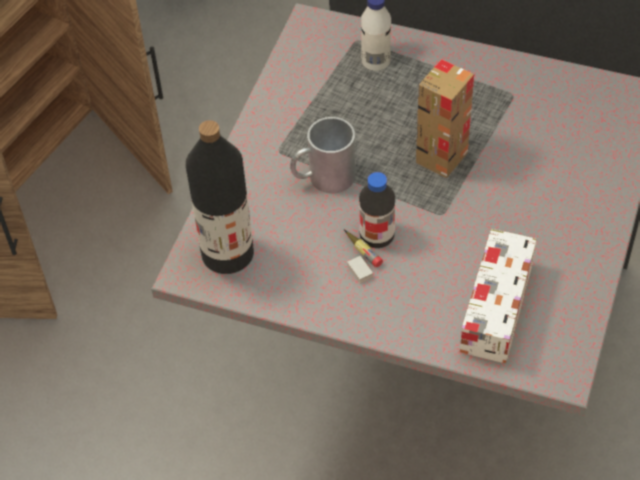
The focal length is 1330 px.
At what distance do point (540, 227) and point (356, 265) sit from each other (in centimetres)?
31.9

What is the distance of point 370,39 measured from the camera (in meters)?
2.384

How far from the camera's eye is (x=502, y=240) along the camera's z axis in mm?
2118

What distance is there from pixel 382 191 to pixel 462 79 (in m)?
0.230

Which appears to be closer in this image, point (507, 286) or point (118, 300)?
point (507, 286)

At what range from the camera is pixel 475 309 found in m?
2.040

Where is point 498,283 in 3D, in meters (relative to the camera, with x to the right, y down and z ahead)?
(0.278, 0.068, 2.068)

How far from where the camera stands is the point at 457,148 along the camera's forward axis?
2.261 meters

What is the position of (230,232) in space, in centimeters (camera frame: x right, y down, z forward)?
(-14.1, -1.2, 209.5)

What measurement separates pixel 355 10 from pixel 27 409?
1164 millimetres

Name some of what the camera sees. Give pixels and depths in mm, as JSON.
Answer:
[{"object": "box", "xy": [444, 117], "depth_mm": 2171}]

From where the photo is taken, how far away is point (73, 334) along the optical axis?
3.143 m

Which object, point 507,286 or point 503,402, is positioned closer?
point 507,286

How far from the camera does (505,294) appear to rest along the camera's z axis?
6.743 feet

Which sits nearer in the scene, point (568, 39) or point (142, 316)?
point (568, 39)

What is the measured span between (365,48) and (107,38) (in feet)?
3.059

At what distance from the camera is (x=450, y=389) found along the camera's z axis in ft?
9.907

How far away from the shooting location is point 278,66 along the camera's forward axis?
8.075ft
